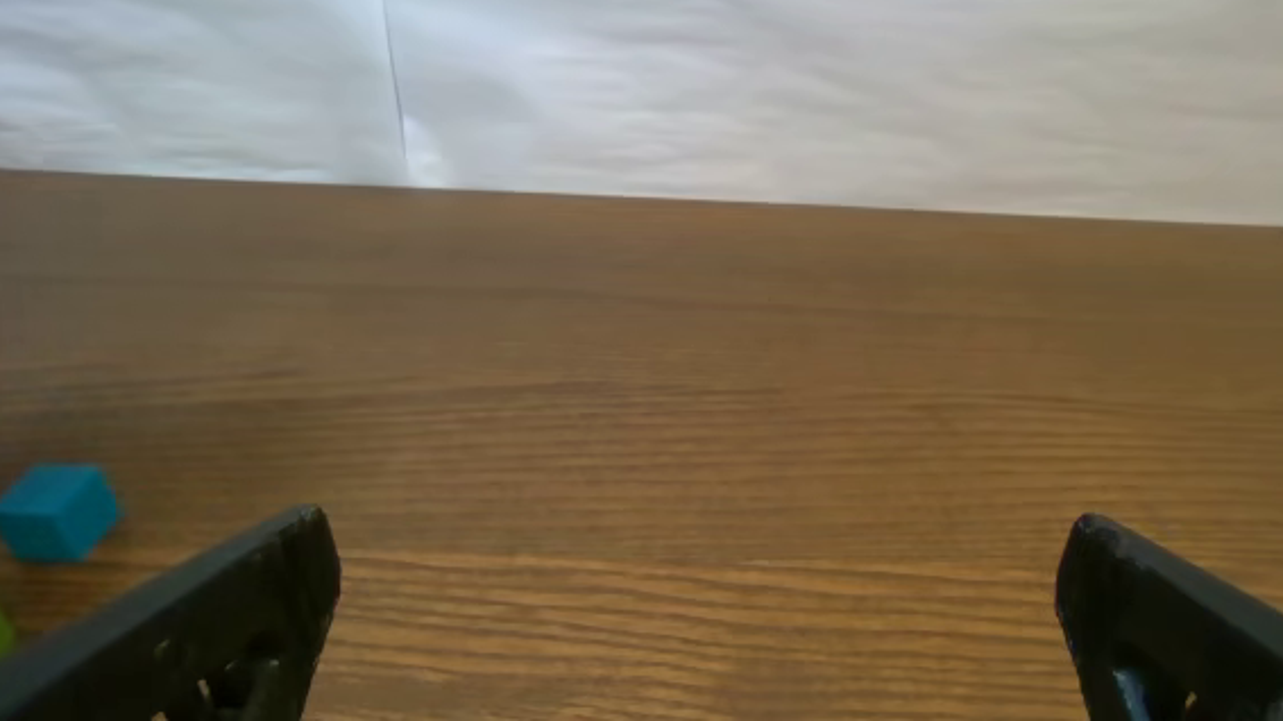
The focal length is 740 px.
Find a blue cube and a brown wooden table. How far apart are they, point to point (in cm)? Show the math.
Blue cube: pixel (55, 511), depth ≈ 28.9 cm
Brown wooden table: pixel (765, 361), depth ≈ 44.4 cm
Gap in the image plane ≈ 29.7 cm
Depth gap = 44.4 − 28.9 = 15.5 cm
Distance = √(gap in the image plane² + depth gap²) = √(29.7² + 15.5²) = 33.5 cm
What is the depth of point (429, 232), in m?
0.563
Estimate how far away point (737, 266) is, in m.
0.543
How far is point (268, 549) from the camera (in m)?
0.085
